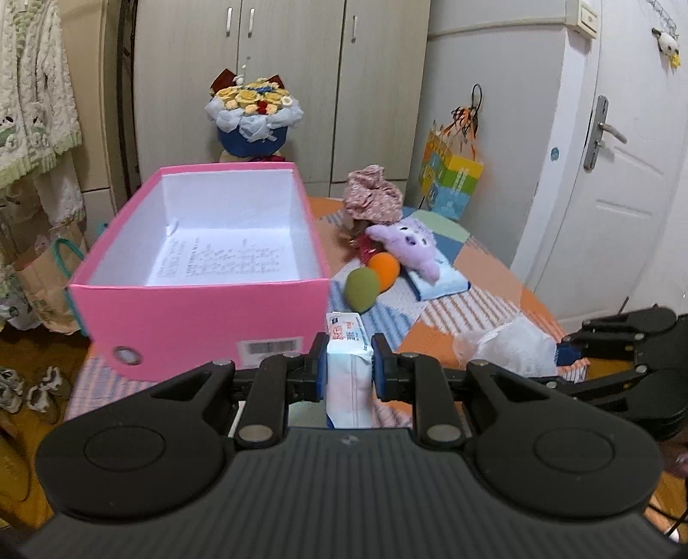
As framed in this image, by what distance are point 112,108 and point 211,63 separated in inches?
17.68

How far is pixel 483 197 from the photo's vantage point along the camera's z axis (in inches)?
35.00

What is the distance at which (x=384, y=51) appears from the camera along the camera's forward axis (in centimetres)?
97.1

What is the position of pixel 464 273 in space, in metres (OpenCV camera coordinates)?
(0.175, 0.012, 0.457)

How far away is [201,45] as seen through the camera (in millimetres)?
752

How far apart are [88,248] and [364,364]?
141.7cm

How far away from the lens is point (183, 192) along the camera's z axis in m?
0.421

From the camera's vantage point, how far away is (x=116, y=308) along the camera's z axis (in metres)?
0.186

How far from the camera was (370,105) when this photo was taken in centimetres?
107.5

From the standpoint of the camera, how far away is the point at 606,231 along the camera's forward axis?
0.828 meters

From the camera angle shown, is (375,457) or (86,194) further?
(86,194)

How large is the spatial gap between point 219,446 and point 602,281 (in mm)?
1376

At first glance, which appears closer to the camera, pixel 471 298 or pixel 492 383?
pixel 492 383

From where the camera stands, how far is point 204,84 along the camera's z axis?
829mm

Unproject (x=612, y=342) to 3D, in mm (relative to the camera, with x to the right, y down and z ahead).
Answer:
(195, 57, 171)

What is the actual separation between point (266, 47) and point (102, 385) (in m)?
1.022

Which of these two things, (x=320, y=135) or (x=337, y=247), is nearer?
(x=337, y=247)
